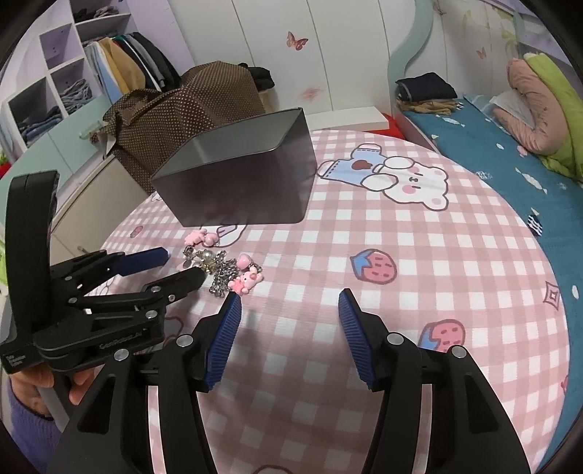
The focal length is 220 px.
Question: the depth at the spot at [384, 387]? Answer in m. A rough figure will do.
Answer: 0.06 m.

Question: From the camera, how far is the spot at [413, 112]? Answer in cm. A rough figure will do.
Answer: 90 cm.

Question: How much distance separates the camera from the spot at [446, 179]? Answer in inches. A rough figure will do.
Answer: 7 in.

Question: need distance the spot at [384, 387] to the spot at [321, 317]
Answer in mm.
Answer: 70 mm.

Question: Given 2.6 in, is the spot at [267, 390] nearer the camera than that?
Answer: Nope.

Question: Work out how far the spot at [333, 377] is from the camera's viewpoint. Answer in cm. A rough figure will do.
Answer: 10 cm.

